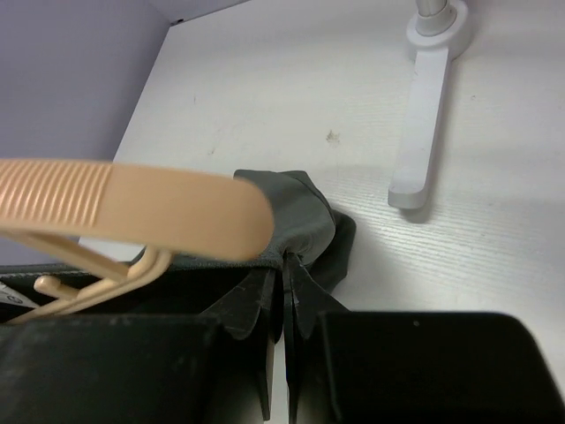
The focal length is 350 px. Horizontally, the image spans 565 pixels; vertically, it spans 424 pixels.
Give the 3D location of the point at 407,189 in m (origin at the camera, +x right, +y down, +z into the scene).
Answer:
(0.109, -0.018, 0.296)

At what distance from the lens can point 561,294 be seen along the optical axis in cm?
23.3

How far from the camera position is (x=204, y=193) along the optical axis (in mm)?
85

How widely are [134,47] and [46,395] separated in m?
0.83

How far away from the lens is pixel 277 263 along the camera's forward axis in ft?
0.41

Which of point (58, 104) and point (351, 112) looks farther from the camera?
point (58, 104)

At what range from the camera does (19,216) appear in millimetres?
80

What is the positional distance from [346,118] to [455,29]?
0.13 metres

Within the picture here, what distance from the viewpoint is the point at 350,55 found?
16.45 inches

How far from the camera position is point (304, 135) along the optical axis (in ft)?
1.37

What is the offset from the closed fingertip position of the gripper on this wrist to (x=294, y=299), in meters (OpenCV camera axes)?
(0.004, 0.002, -0.059)

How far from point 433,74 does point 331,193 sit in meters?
0.15

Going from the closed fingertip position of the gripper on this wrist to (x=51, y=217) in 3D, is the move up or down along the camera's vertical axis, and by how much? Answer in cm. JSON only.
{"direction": "up", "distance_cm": 1.9}

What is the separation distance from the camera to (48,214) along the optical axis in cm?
8.0

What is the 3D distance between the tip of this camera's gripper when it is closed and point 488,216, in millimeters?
208

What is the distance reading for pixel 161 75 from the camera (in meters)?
0.69

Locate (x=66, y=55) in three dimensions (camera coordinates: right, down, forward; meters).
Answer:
(-0.388, -0.283, 0.627)

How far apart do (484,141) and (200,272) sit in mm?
274

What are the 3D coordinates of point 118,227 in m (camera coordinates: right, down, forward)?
(-0.037, 0.004, 0.079)

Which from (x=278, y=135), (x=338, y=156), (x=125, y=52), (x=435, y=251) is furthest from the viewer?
(x=125, y=52)

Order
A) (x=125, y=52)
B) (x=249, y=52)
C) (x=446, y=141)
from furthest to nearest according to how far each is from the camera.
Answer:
(x=125, y=52)
(x=249, y=52)
(x=446, y=141)

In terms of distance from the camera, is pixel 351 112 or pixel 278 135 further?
pixel 278 135

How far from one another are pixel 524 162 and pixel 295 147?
0.23 m

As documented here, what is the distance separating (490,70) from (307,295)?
12.75 inches

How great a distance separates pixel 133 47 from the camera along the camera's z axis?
72.1 cm

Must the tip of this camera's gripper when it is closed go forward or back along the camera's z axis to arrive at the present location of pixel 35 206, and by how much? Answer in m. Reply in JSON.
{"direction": "back", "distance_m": 0.069}

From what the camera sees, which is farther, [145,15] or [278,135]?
[145,15]
